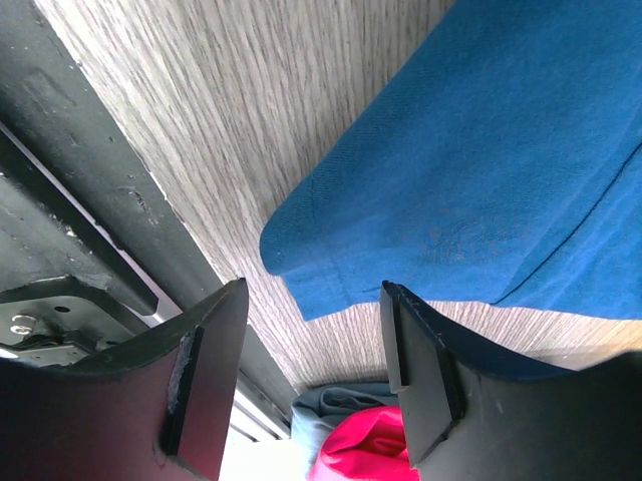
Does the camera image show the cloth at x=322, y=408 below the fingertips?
yes
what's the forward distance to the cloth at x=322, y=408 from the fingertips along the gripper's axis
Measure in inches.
0.6
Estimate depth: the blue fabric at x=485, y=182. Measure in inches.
4.9
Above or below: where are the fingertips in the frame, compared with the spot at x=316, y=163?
below
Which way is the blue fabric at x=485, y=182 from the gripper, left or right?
right
